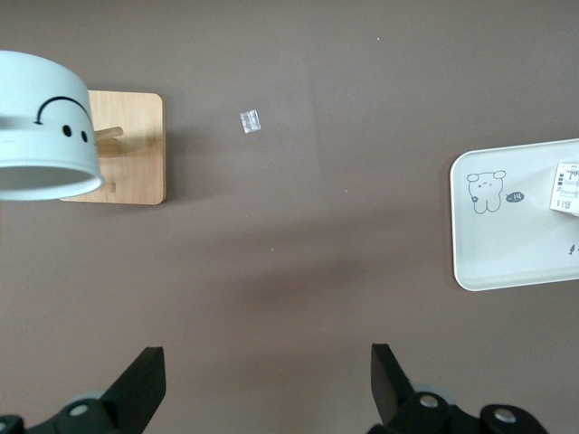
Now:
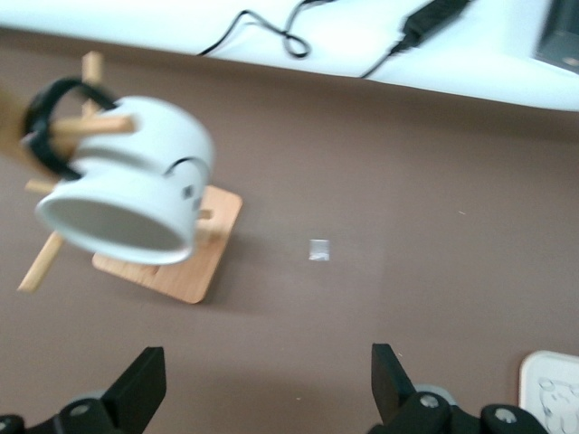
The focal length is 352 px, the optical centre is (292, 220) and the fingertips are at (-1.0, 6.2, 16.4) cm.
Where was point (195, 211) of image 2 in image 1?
[89, 142]
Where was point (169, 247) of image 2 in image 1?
[85, 179]
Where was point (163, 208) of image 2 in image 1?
[50, 155]
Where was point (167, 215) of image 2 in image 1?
[59, 159]
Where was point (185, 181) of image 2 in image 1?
[59, 122]
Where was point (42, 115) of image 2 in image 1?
out of view
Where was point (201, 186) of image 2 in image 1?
[77, 121]
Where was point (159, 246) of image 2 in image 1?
[79, 178]
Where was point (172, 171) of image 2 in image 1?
[40, 119]
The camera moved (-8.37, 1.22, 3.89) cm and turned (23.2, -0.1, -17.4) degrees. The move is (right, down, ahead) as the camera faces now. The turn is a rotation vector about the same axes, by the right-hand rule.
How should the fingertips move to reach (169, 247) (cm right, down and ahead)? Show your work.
Same point in image 1: (85, 179)
Lens distortion: small
With the camera's turn undone = (85, 179) rotated by (-23.2, 0.1, 17.4) degrees = (86, 261)
Parallax in x = 86 - 169 = -83 px
Pixels from centre = 86 - 292 = -206 px
Depth = (focal length * move right - pixels from centre * move ahead) / parallax = (352 * (-8.37) - (-206) * 3.89) / (-83) = (-2946.24 - (-801.34)) / (-83) = -2144.9 / (-83) = 25.8 cm
Right of the camera = (x - centre x) * depth / focal length = (169 - 292) * 25.8 / 352 = -9.0 cm
Down from the camera = (y - centre y) * depth / focal length = (247 - 220) * 25.8 / 352 = 2.0 cm
Offset = (right, down, depth) - fingertips = (-9.0, 2.0, 25.8) - (-1.0, 6.2, 16.4) = (-8.0, -4.2, 9.4) cm
Is that point where the fingertips would close? no
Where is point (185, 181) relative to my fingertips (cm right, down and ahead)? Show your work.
Same point in image 1: (59, 122)
Lens distortion: small
With the camera's turn undone = (59, 122) rotated by (-23.2, 0.1, 17.4) degrees = (91, 204)
Parallax in x = 91 - 185 = -94 px
Pixels from centre = 91 - 292 = -201 px
Depth = (focal length * move right - pixels from centre * move ahead) / parallax = (352 * (-8.37) - (-201) * 3.89) / (-94) = (-2946.24 - (-781.89)) / (-94) = -2164.35 / (-94) = 23.0 cm
Right of the camera = (x - centre x) * depth / focal length = (185 - 292) * 23.0 / 352 = -7.0 cm
Down from the camera = (y - centre y) * depth / focal length = (181 - 220) * 23.0 / 352 = -2.5 cm
Offset = (right, down, depth) - fingertips = (-7.0, -2.5, 23.0) - (-1.0, 6.2, 16.4) = (-6.0, -8.7, 6.6) cm
Is that point where the fingertips would close? no
